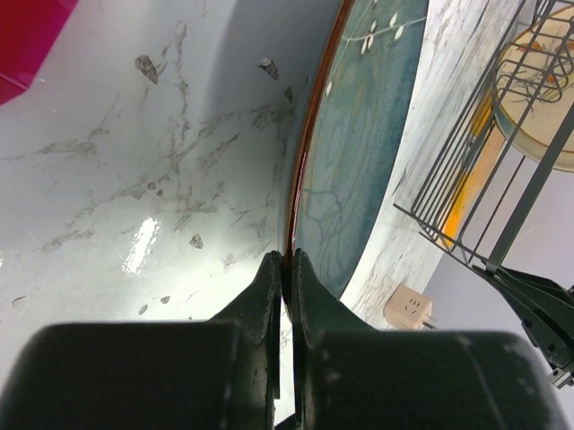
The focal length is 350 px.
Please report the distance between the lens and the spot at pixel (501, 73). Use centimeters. It's roughly 48.5 cm from the lens.
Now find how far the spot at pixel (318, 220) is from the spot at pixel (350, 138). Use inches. The distance is about 2.1 in.
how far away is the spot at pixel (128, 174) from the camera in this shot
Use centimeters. It's 13.4 cm away.
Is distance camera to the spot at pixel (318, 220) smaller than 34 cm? Yep.
